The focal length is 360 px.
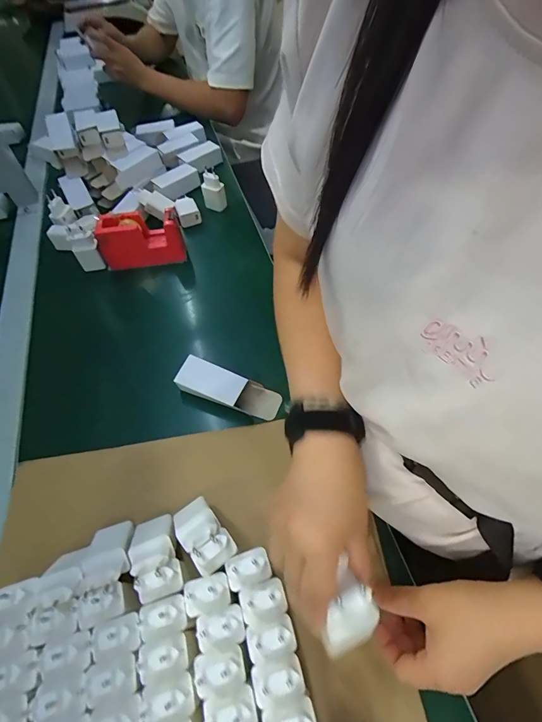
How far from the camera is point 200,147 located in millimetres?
783

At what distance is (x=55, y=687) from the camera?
285 mm

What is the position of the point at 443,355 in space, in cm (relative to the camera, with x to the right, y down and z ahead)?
(8.3, -0.3, 17.5)

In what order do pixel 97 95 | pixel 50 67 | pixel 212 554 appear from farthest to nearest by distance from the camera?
pixel 50 67 → pixel 97 95 → pixel 212 554

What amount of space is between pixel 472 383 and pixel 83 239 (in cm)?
62.2

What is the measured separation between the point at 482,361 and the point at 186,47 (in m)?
1.31

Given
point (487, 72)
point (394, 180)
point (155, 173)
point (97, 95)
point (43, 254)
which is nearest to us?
point (487, 72)

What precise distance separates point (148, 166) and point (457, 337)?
0.77 metres

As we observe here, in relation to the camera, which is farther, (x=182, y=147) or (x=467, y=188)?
(x=182, y=147)

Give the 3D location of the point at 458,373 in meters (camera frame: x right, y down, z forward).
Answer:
(0.088, 0.006, 0.170)

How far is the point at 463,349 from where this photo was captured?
0.541ft

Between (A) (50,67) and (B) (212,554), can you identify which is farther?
(A) (50,67)

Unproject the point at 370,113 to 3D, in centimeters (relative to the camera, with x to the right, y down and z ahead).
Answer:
(4.4, -11.0, 16.1)

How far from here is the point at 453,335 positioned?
0.17 meters

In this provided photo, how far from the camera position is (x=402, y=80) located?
0.15m

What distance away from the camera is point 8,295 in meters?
0.66

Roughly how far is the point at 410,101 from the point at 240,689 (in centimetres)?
40.0

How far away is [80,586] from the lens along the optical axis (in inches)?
12.86

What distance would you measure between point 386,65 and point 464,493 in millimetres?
217

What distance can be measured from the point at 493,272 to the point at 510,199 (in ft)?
0.09

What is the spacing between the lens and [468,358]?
164 mm

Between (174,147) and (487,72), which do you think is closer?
(487,72)

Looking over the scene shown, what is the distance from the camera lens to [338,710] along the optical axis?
0.31 m
